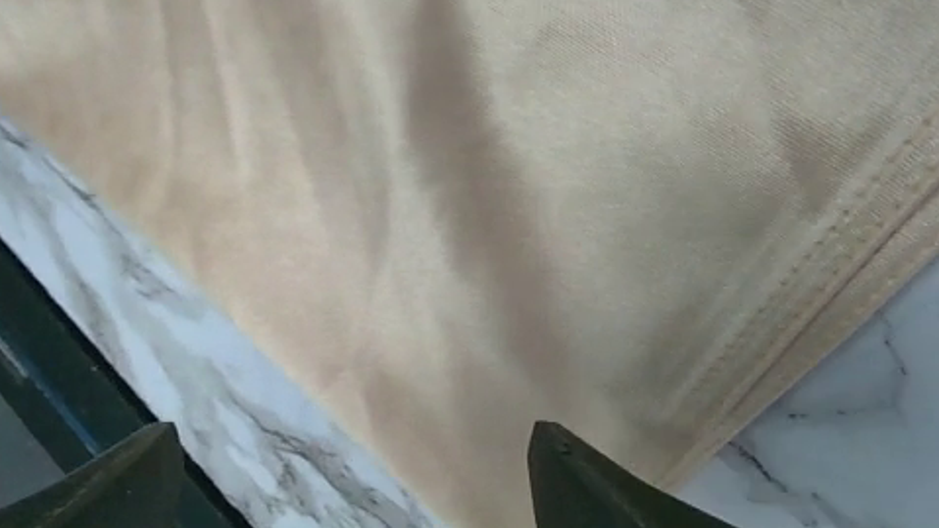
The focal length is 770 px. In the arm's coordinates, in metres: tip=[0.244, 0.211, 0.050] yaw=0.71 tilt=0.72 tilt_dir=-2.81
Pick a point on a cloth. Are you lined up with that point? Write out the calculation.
Cloth: pixel (516, 144)
Spot straight below the gripper: (483, 333)
Gap right in the image ~ 0.004 m
Gap up in the image ~ 0.046 m
Image right, in the arm's axes = (cos(yaw), sin(yaw)) = (cos(0.71), sin(0.71)) = (0.758, 0.652)
Image up, in the arm's axes = (-sin(yaw), cos(yaw)) = (-0.652, 0.758)
Move = gap right * image right + gap up * image up = 0.004 * (0.758, 0.652) + 0.046 * (-0.652, 0.758) = (-0.027, 0.037) m
Target = tip + move = (0.244, 0.211) + (-0.027, 0.037) = (0.217, 0.248) m
Distance to move = sqrt((-0.027)**2 + 0.037**2) = 0.046 m
Lined up (within 0.02 m)? 0.046 >= 0.02, so no
